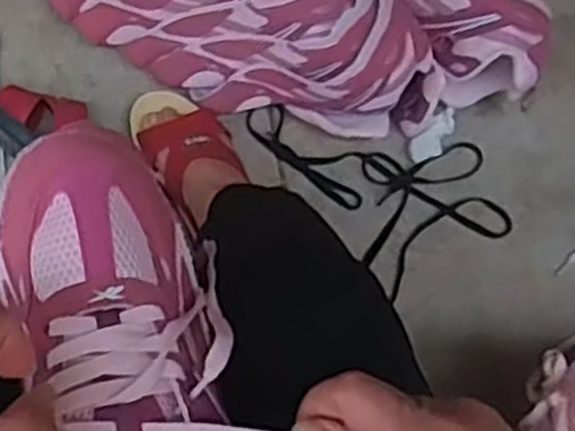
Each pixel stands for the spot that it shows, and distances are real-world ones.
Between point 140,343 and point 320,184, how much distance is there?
21.62 inches

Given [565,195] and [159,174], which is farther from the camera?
[565,195]

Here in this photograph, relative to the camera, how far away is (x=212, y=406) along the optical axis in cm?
36.4

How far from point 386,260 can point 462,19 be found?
0.813ft

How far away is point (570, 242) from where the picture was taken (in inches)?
35.88

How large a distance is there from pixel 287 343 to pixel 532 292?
0.873ft

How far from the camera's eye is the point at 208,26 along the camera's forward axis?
0.812 meters

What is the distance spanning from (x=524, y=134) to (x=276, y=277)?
13.55 inches

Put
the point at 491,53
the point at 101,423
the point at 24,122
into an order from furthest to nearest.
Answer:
the point at 491,53 → the point at 24,122 → the point at 101,423

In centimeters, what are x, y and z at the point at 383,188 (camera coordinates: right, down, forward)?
(9.7, -2.9, 89.5)

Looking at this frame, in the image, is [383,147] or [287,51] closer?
[287,51]

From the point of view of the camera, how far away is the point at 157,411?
0.350 meters

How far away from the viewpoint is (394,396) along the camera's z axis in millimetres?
323

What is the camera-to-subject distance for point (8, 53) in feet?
2.835

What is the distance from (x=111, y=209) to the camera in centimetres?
37.6

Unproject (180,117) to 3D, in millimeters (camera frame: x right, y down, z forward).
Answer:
(-109, -100, 851)

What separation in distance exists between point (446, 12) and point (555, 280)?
28.9 centimetres

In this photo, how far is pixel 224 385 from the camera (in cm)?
78.8

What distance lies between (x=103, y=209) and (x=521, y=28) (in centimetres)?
57.1

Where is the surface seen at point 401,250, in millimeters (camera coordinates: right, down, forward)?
(112, 34, 882)

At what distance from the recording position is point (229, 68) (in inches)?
33.05

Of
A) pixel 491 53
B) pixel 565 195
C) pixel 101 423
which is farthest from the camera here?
pixel 565 195

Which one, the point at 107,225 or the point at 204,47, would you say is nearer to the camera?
the point at 107,225
